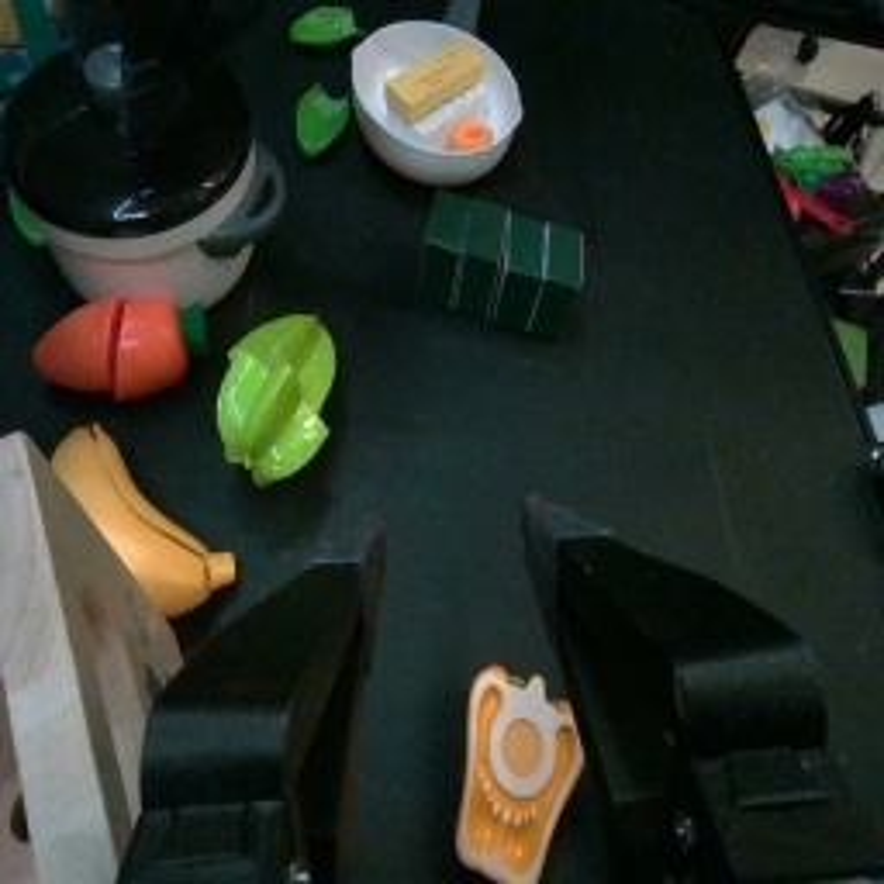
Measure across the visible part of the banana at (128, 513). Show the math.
True size ≈ 8.3 cm
Edges: (59, 444), (208, 593)
Size in the image = √((208 - 59)² + (593 - 444)²) = 211 px
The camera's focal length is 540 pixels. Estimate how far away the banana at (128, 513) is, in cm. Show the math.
Distance = focal length × true size / size in the image = 540 × 8.3 / 211 = 21.2 cm
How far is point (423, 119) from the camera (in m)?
0.36
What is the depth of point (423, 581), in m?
0.26
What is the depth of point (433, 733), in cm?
23.4
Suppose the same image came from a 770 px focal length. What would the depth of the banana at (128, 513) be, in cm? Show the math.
Distance = focal length × true size / size in the image = 770 × 8.3 / 211 = 30.3 cm
